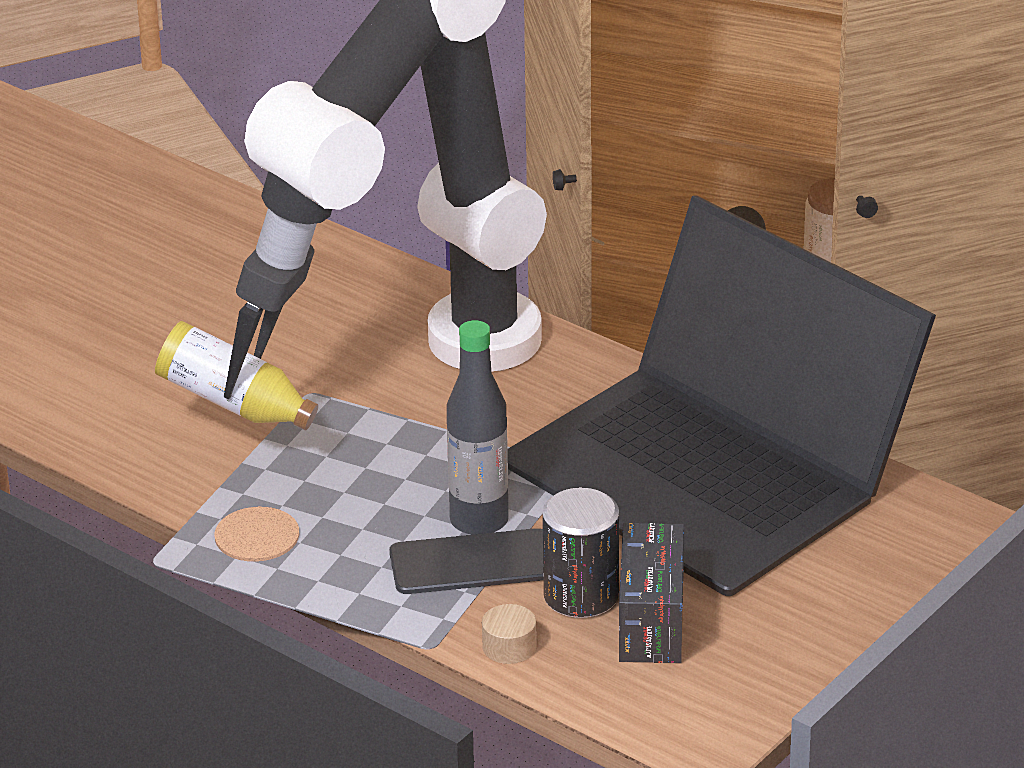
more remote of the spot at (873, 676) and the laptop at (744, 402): the laptop at (744, 402)
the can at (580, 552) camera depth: 334 cm
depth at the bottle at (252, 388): 353 cm
